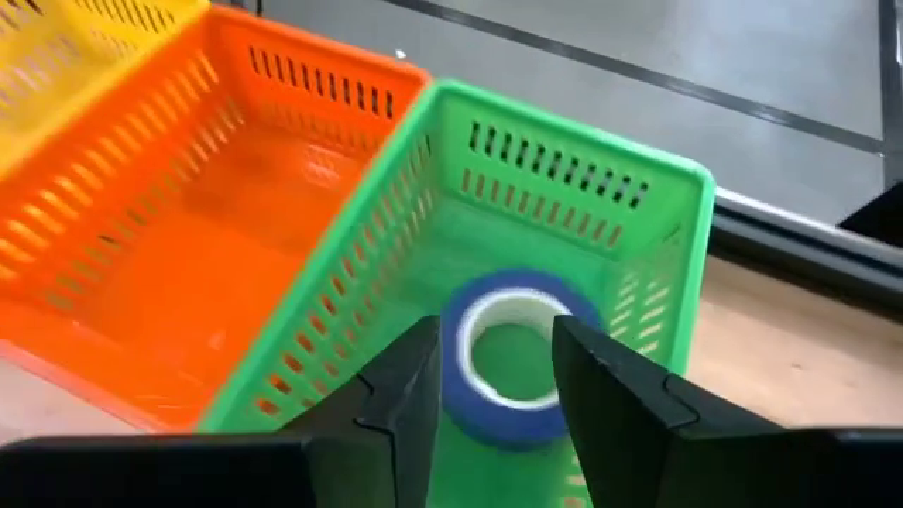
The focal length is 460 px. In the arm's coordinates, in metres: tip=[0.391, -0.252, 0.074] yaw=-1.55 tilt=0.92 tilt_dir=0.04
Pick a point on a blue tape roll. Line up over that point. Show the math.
Blue tape roll: pixel (511, 352)
Going straight down, the gripper lands at: (496, 393)
Gap right in the image: about 0.007 m
Gap up in the image: about 0.022 m
Image right, in the arm's axes = (cos(yaw), sin(yaw)) = (cos(-1.55), sin(-1.55)) = (0.021, -1.000)
Image up, in the arm's axes = (-sin(yaw), cos(yaw)) = (1.000, 0.021)
Move = gap right * image right + gap up * image up = 0.007 * (0.021, -1.000) + 0.022 * (1.000, 0.021) = (0.022, -0.007) m
Target = tip + move = (0.391, -0.252) + (0.022, -0.007) = (0.413, -0.259) m
Length of the move = sqrt(0.022^2 + (-0.007)^2) = 0.023 m
Lined up to begin with (within 0.02 m)? 0.023 >= 0.02, so no
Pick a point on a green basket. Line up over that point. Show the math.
Green basket: pixel (642, 191)
Going straight down, the gripper lands at: (496, 393)
Gap right in the image: about 0.056 m
Gap up in the image: about 0.069 m
Image right, in the arm's axes = (cos(yaw), sin(yaw)) = (cos(-1.55), sin(-1.55)) = (0.021, -1.000)
Image up, in the arm's axes = (-sin(yaw), cos(yaw)) = (1.000, 0.021)
Move = gap right * image right + gap up * image up = 0.056 * (0.021, -1.000) + 0.069 * (1.000, 0.021) = (0.070, -0.055) m
Target = tip + move = (0.391, -0.252) + (0.070, -0.055) = (0.461, -0.307) m
Length of the move = sqrt(0.070^2 + (-0.055)^2) = 0.089 m
Lined up to begin with (within 0.02 m)? 0.089 >= 0.02, so no
